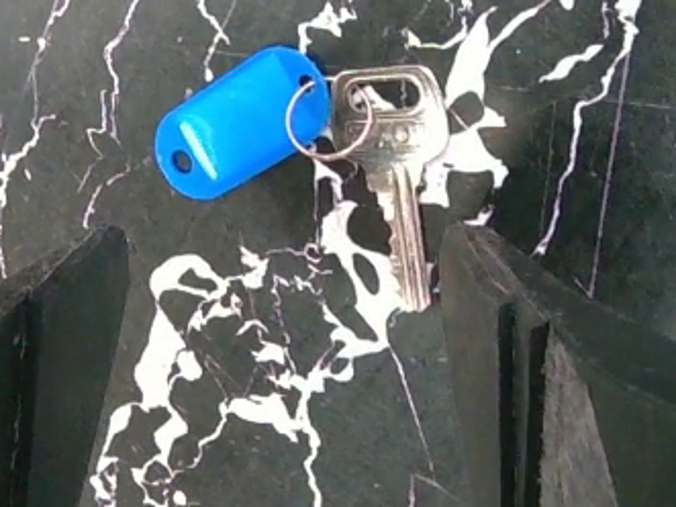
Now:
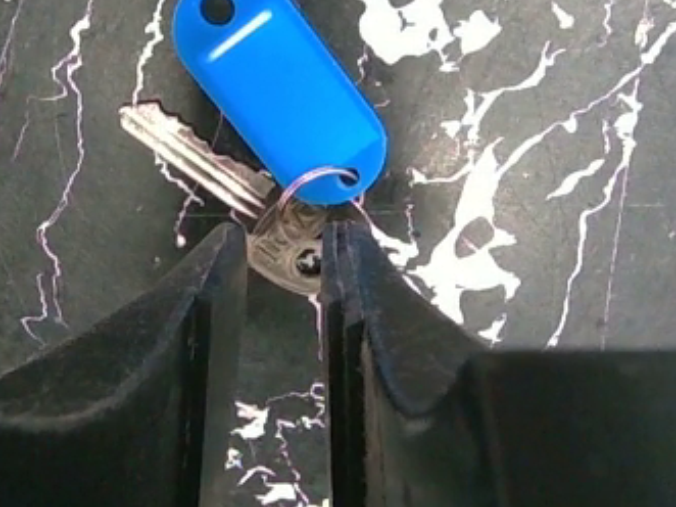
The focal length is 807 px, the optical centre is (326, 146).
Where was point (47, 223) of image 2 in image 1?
[113, 44]
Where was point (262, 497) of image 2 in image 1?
[256, 354]
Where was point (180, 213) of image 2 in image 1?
[210, 49]
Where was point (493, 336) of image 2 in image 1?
[478, 228]
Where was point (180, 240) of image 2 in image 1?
[208, 74]
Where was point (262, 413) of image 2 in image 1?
[262, 264]
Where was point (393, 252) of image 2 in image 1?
[385, 116]
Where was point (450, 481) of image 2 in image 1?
on the gripper
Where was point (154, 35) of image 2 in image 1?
out of view
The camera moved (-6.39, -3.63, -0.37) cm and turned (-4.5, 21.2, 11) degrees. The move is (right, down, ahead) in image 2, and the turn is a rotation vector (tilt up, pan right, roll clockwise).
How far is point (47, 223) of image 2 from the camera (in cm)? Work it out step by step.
Same point in image 1: (113, 44)
Lens distortion: small
Corrected for the turn = (113, 44) rotated by (4.5, -21.2, -11) degrees = (-292, 36)
Disparity in x = -292 - 47 = -339 px
Pixels from centre = -292 - 326 = -618 px
Depth = (focal length * move right - pixels from centre * move ahead) / disparity = (807 * (-6.39) - (-618) * (-0.37)) / (-339) = (-5156.73 - 228.66) / (-339) = -5385.39 / (-339) = 15.9 cm
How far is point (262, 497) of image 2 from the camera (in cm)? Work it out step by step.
Same point in image 1: (256, 354)
Lens distortion: small
Corrected for the turn = (256, 354) rotated by (4.5, -21.2, -11) degrees = (-23, 345)
Disparity in x = -23 - 262 = -285 px
Pixels from centre = -23 - 326 = -349 px
Depth = (focal length * move right - pixels from centre * move ahead) / disparity = (807 * (-6.39) - (-349) * (-0.37)) / (-285) = (-5156.73 - 129.13) / (-285) = -5285.86 / (-285) = 18.5 cm
